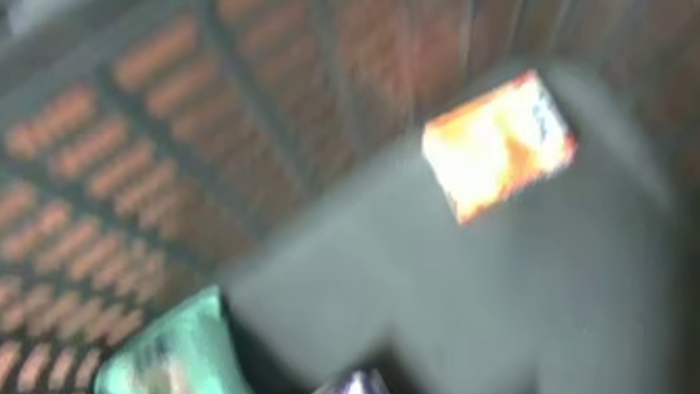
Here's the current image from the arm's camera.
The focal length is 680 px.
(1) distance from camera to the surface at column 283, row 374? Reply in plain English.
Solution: The camera is 39.2 cm from the surface at column 283, row 374.
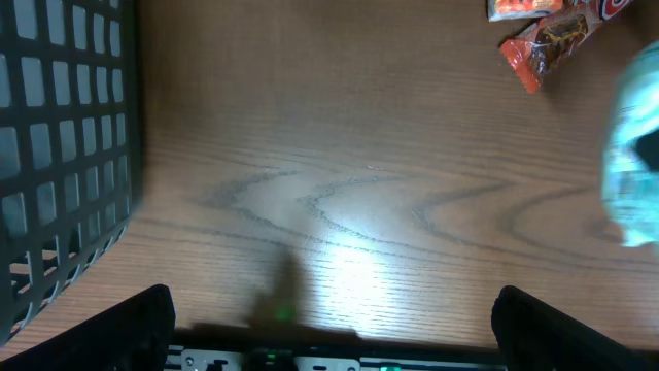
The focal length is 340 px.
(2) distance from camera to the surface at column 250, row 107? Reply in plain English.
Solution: The camera is 32.5 cm from the surface at column 250, row 107.
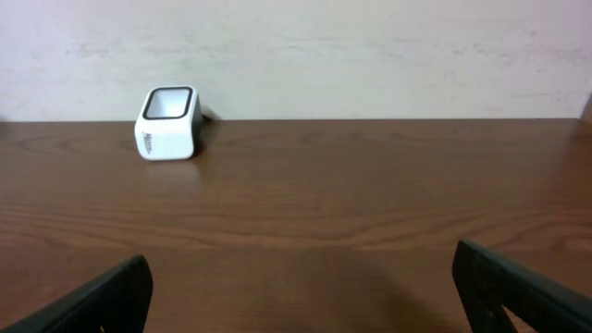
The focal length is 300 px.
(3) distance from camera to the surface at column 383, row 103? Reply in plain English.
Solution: The camera is 58.6 cm from the surface at column 383, row 103.
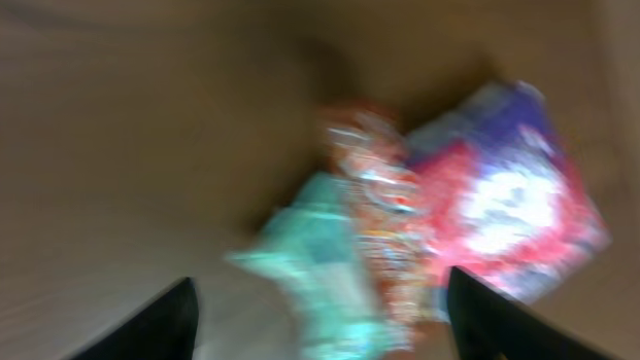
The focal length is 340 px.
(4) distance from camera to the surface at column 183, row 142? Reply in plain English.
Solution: The camera is 21.8 cm from the surface at column 183, row 142.
